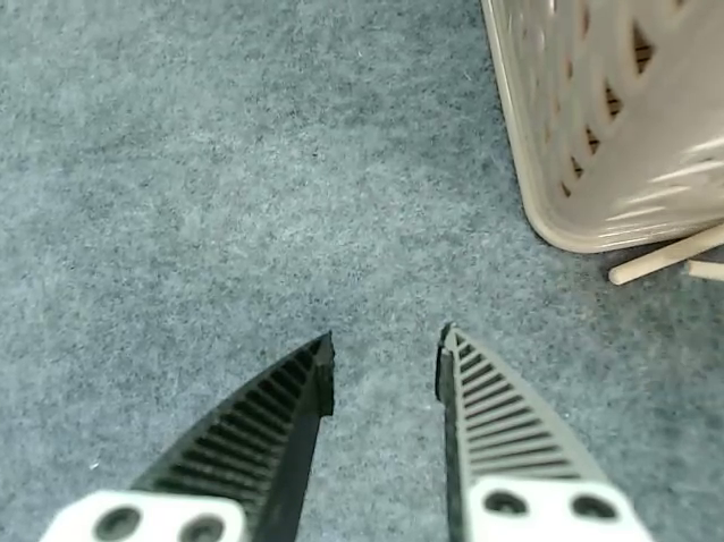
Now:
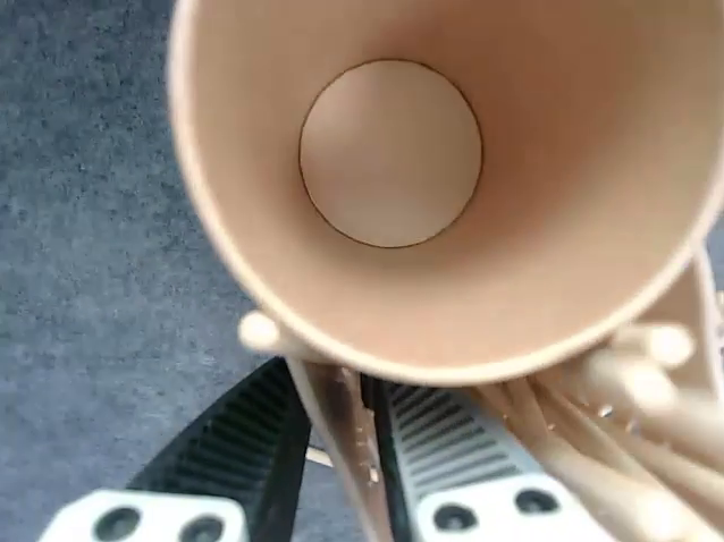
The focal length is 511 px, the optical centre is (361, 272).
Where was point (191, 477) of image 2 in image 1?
on the gripper
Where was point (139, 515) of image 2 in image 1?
on the gripper
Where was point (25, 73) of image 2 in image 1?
out of view
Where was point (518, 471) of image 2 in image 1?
on the gripper
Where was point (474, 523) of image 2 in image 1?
on the gripper
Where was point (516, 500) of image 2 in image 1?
on the gripper
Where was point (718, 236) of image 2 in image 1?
out of view
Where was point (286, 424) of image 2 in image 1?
on the gripper
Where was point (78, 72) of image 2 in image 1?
out of view
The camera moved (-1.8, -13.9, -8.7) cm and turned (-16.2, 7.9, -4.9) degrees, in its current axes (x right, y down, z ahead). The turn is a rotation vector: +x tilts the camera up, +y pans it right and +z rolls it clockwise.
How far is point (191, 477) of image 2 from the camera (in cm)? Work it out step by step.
In image 1: it moves with the camera, so can't triangulate
Depth by eye ≈ 8.4 cm
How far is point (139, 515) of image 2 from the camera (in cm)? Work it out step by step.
In image 1: it moves with the camera, so can't triangulate
Depth by eye ≈ 7.4 cm
